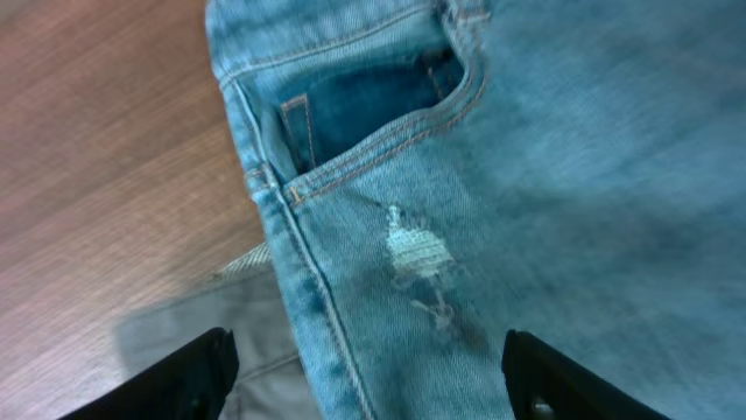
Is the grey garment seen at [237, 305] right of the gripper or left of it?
left
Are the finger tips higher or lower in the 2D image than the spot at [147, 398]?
Higher.
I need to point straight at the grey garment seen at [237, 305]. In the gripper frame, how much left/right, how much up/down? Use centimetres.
4.9 to the left / 2.0 down
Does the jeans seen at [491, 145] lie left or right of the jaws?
right
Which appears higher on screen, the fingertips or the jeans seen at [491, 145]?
The jeans seen at [491, 145].
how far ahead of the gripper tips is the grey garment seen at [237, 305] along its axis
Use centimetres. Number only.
4.1
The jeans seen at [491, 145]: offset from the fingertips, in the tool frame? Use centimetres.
4.1 to the right / 3.8 up / 5.3 forward
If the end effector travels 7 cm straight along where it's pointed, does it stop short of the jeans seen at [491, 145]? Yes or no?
No.
